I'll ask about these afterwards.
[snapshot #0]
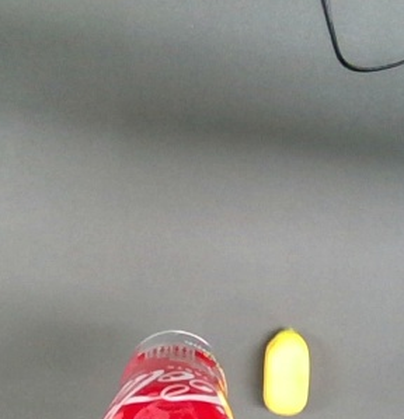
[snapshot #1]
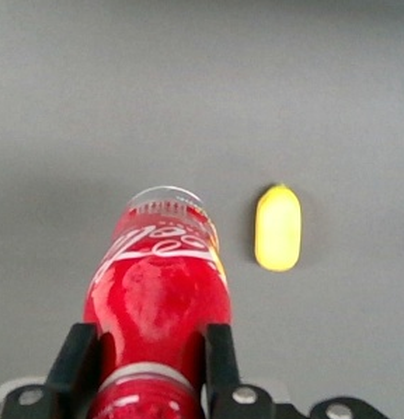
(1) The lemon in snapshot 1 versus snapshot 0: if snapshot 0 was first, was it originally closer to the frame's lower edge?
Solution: yes
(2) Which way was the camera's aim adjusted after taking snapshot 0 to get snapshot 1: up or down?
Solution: down
